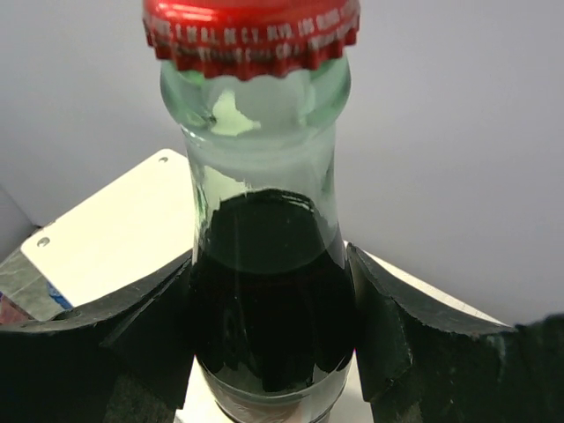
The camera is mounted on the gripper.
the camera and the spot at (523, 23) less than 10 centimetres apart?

Nope.

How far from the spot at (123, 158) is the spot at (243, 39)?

Just about 55.3 centimetres.

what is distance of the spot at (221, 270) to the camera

The spot at (221, 270) sits about 9.4 centimetres away.

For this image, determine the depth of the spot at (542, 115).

That's 28.6 centimetres.

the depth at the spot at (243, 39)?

Around 6.1 centimetres.

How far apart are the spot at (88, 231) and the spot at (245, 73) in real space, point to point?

I get 36.7 centimetres.

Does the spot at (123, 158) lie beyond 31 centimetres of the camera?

Yep.

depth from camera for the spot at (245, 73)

It's 6.5 centimetres away.

